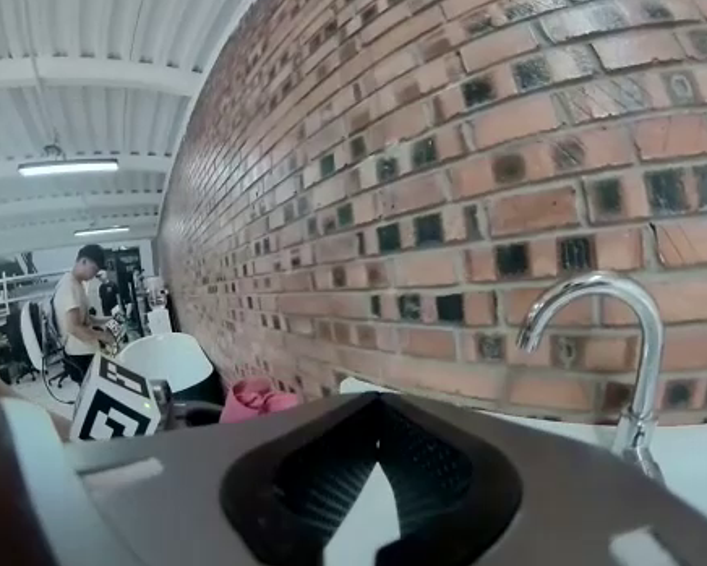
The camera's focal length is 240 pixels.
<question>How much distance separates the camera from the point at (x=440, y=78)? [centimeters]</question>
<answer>29.4 cm.</answer>
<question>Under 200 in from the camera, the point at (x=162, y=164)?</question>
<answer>Yes.</answer>
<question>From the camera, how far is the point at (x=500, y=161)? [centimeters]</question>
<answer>26.5 cm.</answer>
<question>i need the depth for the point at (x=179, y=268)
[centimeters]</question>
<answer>234.0 cm.</answer>
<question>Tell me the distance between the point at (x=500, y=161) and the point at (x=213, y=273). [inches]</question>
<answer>55.0 in.</answer>
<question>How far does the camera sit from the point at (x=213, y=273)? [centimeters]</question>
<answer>127.1 cm.</answer>
